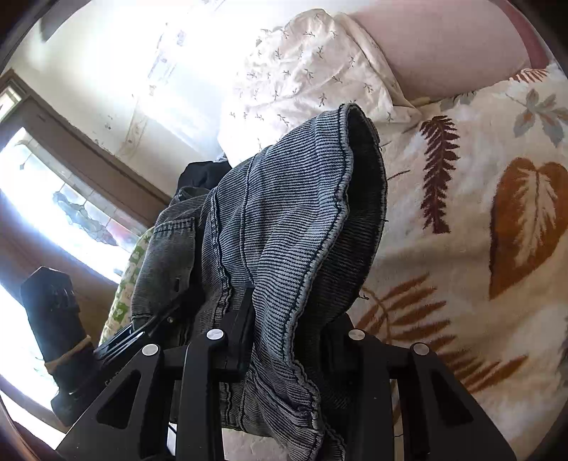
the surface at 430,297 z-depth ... 14.8 centimetres
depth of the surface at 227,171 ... 55.3 centimetres
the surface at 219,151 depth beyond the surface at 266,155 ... 78.8 centimetres
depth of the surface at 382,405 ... 4.3 centimetres
